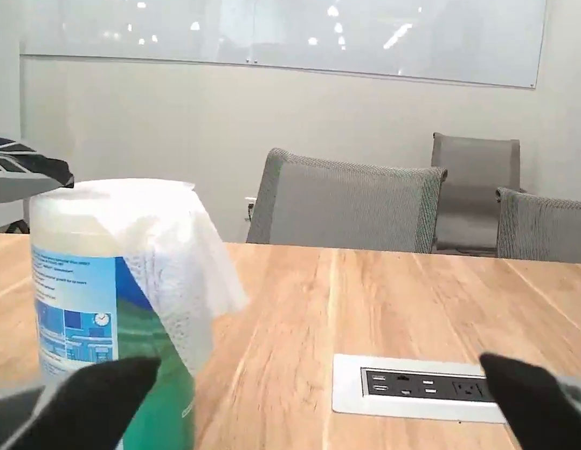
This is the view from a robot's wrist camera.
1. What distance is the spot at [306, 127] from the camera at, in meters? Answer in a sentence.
Measured from the camera, the spot at [306, 127] is 2.745 m away.
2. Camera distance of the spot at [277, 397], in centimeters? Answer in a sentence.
The spot at [277, 397] lies at roughly 50.4 cm from the camera.
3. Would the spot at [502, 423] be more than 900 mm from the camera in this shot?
Nope.
